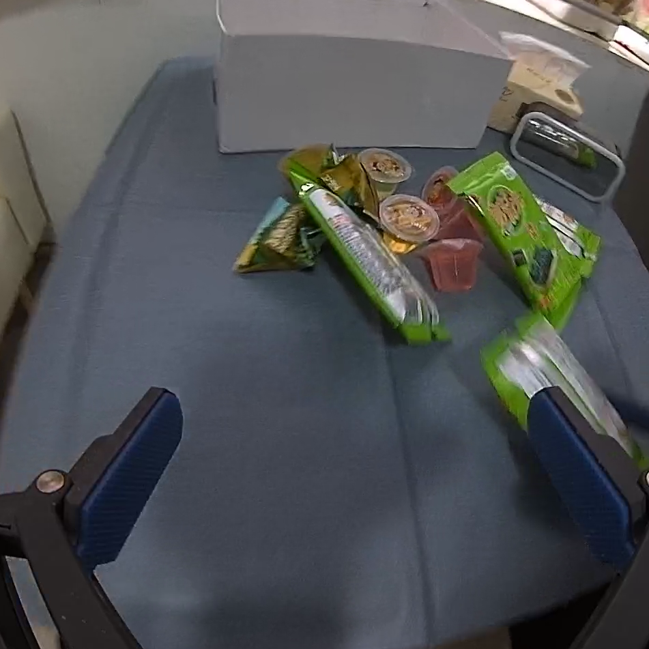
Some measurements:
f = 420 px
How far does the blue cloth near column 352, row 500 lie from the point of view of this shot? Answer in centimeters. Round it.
Around 21 centimeters

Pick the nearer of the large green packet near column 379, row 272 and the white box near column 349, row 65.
The large green packet

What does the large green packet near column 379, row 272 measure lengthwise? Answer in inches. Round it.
Around 6 inches

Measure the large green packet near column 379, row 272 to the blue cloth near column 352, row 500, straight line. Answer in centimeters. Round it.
Around 13 centimeters

